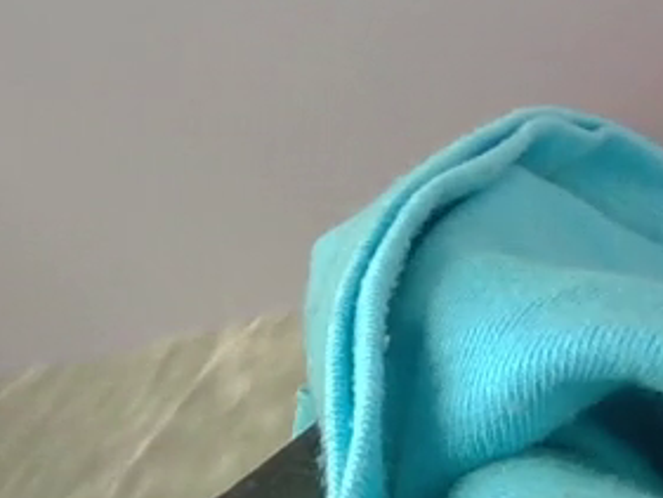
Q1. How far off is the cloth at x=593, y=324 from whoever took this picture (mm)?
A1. 87 millimetres

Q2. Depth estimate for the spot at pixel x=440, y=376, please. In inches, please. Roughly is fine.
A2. 4 inches

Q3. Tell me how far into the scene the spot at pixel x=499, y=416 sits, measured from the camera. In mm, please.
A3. 87 millimetres

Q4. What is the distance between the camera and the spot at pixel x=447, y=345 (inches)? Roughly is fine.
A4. 4 inches

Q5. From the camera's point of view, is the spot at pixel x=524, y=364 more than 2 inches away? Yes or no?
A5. yes

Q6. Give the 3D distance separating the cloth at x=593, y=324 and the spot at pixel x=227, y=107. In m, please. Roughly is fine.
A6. 0.63 metres

